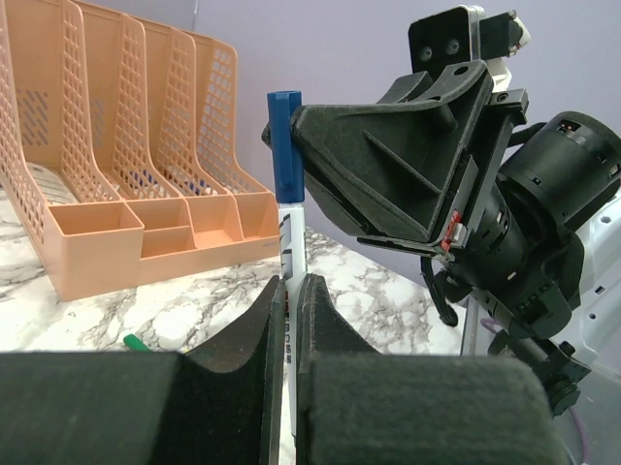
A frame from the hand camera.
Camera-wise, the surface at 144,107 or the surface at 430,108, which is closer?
the surface at 430,108
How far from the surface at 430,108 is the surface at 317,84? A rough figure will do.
599 millimetres
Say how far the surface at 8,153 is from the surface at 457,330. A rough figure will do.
717 millimetres
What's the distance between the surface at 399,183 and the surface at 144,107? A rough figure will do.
521 millimetres
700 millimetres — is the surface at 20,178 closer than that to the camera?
yes
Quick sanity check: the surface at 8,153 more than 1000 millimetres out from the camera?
no
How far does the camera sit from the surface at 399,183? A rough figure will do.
171 millimetres
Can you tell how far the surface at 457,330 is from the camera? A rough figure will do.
626 millimetres
